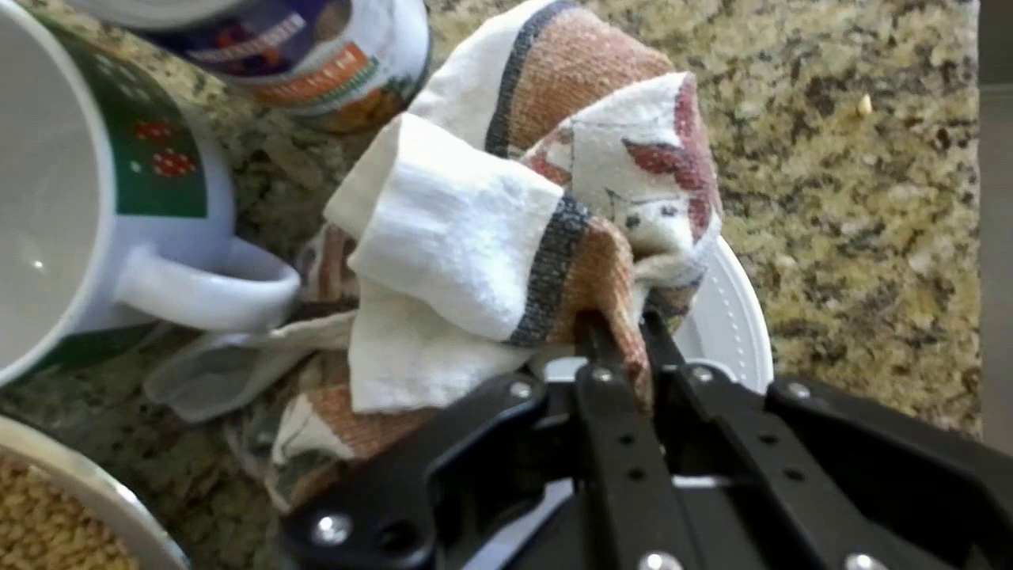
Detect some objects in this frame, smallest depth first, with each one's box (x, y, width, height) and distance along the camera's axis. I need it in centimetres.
1. white green mug: [0, 0, 299, 386]; 15.4 cm
2. food can: [72, 0, 358, 133]; 17.1 cm
3. white plate: [465, 238, 308, 332]; 21.2 cm
4. bowl of grains: [0, 416, 190, 154]; 23.4 cm

